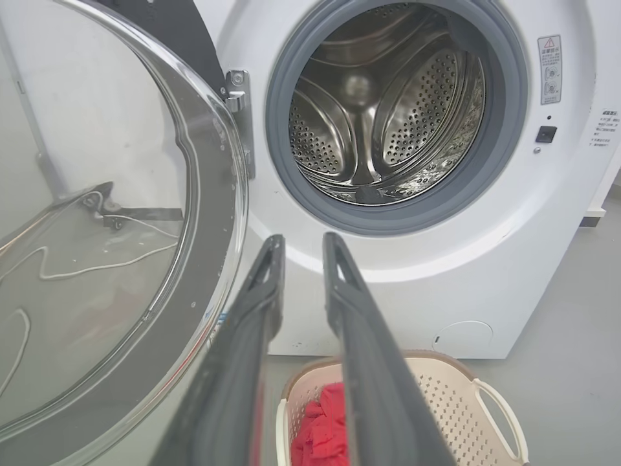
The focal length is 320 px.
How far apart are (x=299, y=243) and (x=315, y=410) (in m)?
0.259

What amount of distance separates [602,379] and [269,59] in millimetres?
889

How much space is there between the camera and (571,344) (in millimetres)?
724

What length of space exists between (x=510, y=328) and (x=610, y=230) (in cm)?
94.5

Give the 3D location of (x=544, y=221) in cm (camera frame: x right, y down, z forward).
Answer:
(35.4, -1.7, 47.4)

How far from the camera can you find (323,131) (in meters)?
0.796

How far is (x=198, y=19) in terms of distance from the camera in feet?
0.943

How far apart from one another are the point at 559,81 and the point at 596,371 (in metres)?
0.639

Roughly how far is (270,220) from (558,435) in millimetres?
641

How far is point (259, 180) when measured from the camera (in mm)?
468

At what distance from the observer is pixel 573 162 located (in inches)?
16.66

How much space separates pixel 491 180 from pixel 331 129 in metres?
0.435

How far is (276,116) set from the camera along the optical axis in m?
0.419

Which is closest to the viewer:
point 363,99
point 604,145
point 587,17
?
point 587,17

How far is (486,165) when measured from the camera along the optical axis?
45.2cm

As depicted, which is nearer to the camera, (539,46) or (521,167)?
(539,46)

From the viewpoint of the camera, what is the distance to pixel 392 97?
74.1 cm

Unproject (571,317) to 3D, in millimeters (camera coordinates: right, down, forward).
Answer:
(663, 215, 794)

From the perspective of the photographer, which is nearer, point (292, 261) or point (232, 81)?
point (232, 81)

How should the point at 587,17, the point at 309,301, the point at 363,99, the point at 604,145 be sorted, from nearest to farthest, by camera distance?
the point at 587,17
the point at 604,145
the point at 309,301
the point at 363,99

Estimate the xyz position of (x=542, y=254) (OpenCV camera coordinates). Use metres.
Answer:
(0.374, 0.034, 0.508)

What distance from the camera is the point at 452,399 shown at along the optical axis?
51.7cm
